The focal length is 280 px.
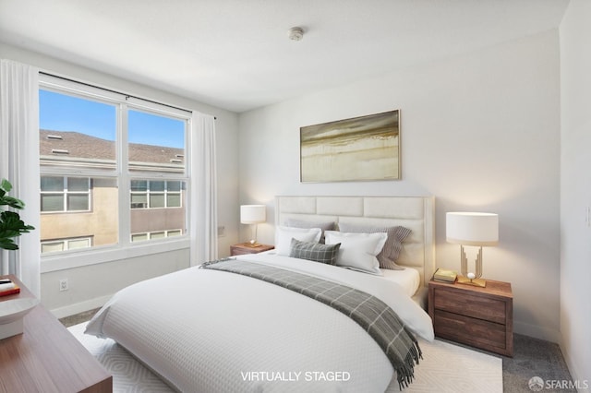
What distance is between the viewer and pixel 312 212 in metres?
3.60

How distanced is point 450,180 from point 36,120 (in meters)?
3.98

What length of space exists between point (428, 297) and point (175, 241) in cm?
313

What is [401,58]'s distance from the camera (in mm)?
2732

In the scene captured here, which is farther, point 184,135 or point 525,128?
point 184,135

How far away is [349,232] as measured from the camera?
2.99 meters

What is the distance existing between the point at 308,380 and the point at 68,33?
3.08m

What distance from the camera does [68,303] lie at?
9.37 ft

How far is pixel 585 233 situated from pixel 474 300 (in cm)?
88

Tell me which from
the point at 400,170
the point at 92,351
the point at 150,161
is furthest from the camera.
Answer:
the point at 150,161

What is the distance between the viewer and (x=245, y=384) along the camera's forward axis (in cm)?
115

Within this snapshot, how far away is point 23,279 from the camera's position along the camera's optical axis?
2480mm

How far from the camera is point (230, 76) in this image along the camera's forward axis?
315 cm

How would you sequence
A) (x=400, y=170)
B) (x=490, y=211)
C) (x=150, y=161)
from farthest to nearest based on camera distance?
1. (x=150, y=161)
2. (x=400, y=170)
3. (x=490, y=211)

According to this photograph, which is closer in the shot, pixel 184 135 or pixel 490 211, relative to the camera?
pixel 490 211

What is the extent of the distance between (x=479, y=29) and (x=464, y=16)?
0.96 ft

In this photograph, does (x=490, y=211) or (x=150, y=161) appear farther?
(x=150, y=161)

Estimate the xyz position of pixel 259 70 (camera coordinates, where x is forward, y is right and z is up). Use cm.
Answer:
(300, -38, 136)

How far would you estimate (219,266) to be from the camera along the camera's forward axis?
2494mm

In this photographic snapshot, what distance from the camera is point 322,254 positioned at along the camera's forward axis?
2625 mm

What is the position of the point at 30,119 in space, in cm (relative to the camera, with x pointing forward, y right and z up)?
(254, -243, 70)

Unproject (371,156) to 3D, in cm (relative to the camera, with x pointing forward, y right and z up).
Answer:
(321, 88, 46)

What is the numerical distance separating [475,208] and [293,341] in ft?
7.28
